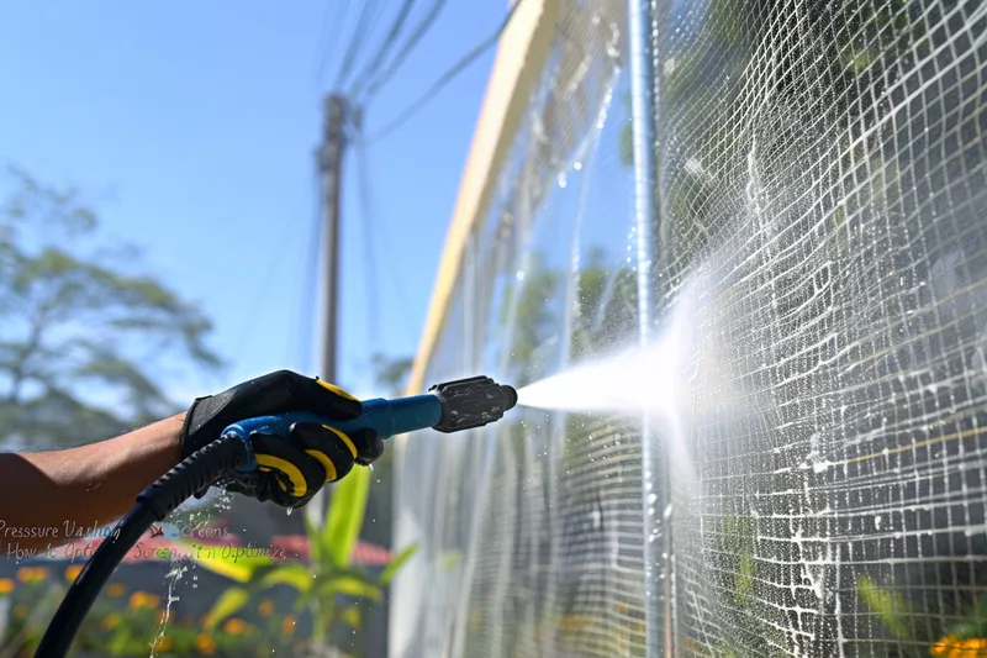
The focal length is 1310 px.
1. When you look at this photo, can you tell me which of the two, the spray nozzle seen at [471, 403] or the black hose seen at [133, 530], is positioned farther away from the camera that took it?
The spray nozzle lies farther out.
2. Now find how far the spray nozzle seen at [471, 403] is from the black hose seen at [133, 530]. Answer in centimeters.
Roughly 28.1 centimeters in a straight line.
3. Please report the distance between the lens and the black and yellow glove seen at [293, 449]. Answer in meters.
It's about 0.828 meters away.
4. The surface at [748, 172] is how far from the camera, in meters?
About 0.831 meters from the camera.
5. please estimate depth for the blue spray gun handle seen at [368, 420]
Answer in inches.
35.1 inches, roughly.
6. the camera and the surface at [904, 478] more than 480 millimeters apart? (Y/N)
Y
